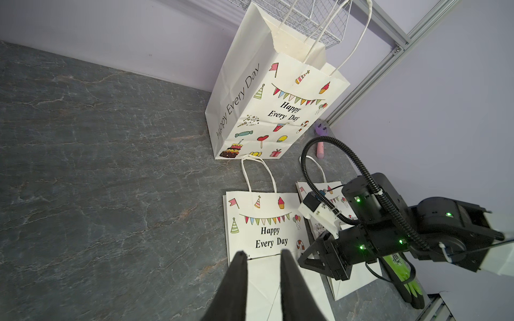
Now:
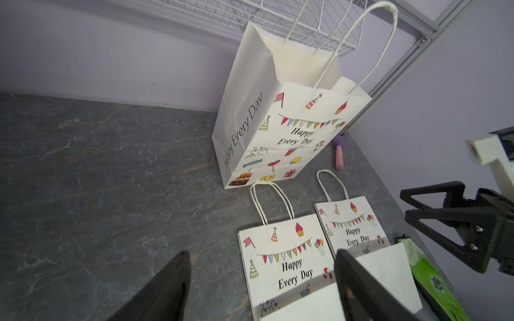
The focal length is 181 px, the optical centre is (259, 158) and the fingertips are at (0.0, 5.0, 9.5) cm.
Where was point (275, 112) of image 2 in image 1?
[269, 81]
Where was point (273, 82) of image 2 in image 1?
[270, 52]
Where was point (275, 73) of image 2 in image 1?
[272, 44]
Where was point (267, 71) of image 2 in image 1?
[265, 45]
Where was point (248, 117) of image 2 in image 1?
[244, 87]
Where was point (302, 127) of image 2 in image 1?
[291, 102]
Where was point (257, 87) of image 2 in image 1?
[255, 59]
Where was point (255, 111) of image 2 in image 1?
[252, 81]
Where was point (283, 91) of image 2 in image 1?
[277, 61]
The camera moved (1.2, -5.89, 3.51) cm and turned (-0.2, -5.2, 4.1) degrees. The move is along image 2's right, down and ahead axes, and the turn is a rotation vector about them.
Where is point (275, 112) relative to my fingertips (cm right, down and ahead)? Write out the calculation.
In image 1: (269, 81)
Lens distortion: small
Corrected for the turn = (269, 81) rotated by (0.2, 5.2, -4.1) degrees = (280, 79)
Parallax in y = 79 − 112 = -33 px
Pixels from centre = 79 − 158 = -79 px
Depth = (focal length × move down − pixels from centre × move ahead) ÷ parallax = (181 × (-5.89) − (-79) × 3.51) ÷ (-33) = (-1066.09 − (-277.29)) ÷ (-33) = -788.8 ÷ (-33) = 23.9 cm
Right of the camera ≈ 2.1 cm
Down from the camera ≈ -5.7 cm
From the fingertips = (right, down, depth) − fingertips = (2.1, -5.7, 23.9) − (0.0, 5.0, 9.5) = (2.1, -10.7, 14.4) cm
Would the fingertips close on that exact spot? no
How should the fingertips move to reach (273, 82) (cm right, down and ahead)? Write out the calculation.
In image 1: (270, 52)
Lens distortion: small, but non-square pixels can throw off triangulation
Estimated depth ≈ 23.0 cm
Right of the camera ≈ 1.8 cm
Down from the camera ≈ -9.0 cm
From the fingertips = (right, down, depth) − fingertips = (1.8, -9.0, 23.0) − (0.0, 5.0, 9.5) = (1.8, -14.0, 13.5) cm
Would the fingertips close on that exact spot? no
